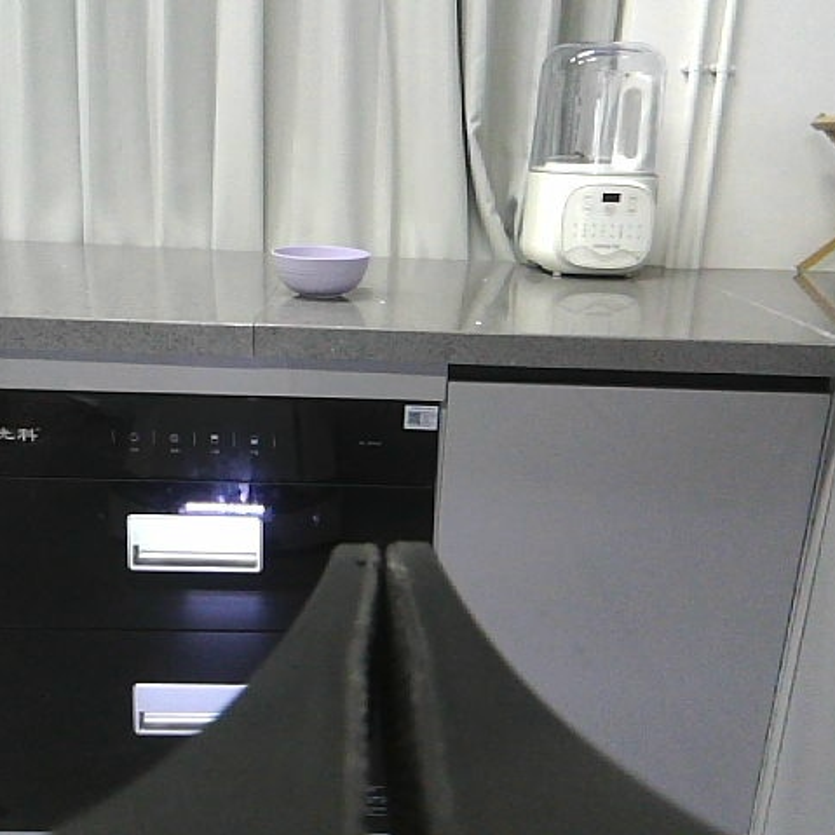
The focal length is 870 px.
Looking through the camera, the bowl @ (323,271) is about 1.11 meters away.
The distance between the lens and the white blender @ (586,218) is 1.38 meters.
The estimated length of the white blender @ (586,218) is 0.36 meters.
